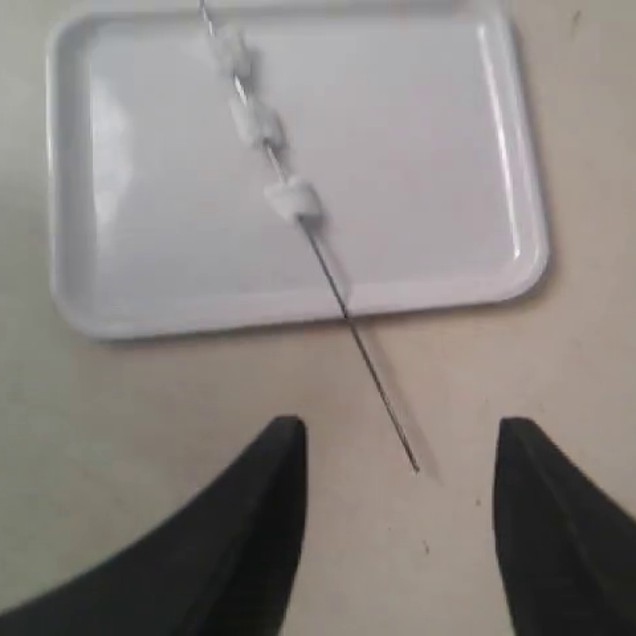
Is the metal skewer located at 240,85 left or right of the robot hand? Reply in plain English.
In the photo, the metal skewer located at 240,85 is found to the left of the gripper.

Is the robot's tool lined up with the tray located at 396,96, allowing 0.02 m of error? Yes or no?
no

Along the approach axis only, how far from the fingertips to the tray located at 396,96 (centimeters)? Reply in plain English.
Only counting the approach direction, the tray located at 396,96 is forward of the fingertip plane by 29.8 cm.

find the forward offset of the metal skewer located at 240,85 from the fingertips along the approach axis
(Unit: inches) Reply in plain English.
Counting only the direction the gripper points, the metal skewer located at 240,85 is ahead of the jaw tips by 11.6 in.

